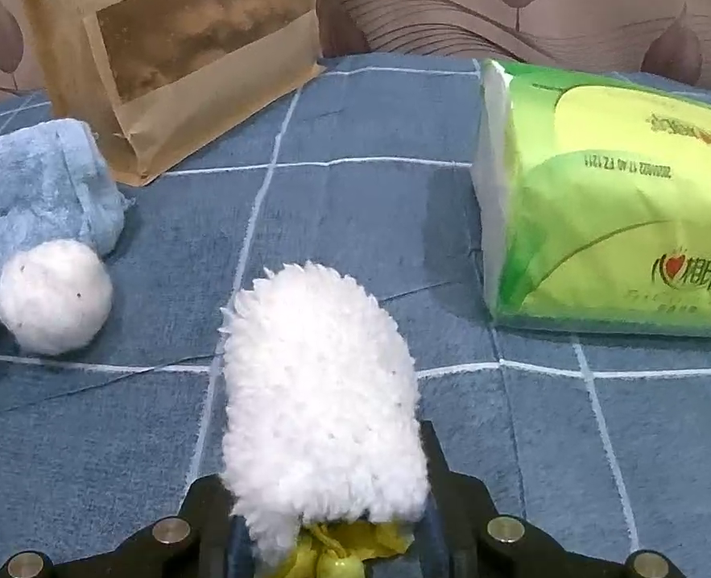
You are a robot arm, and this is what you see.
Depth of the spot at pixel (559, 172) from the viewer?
About 12.7cm from the camera.
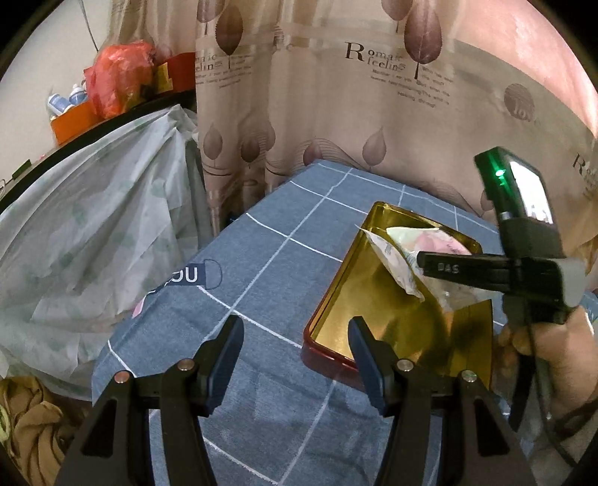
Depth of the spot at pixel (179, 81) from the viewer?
About 45.6cm from the camera.
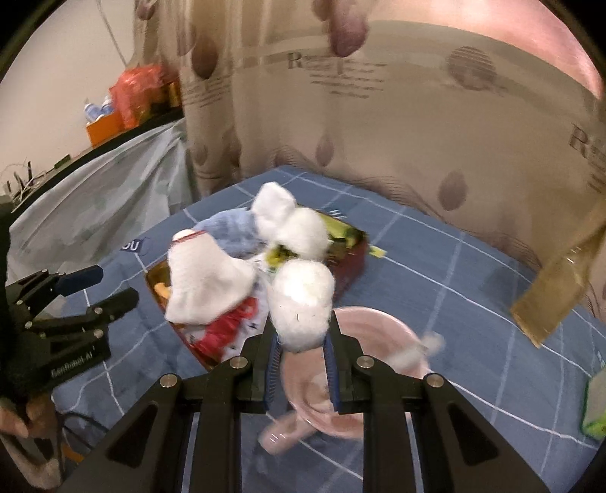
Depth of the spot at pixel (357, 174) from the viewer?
About 47.0cm from the camera.
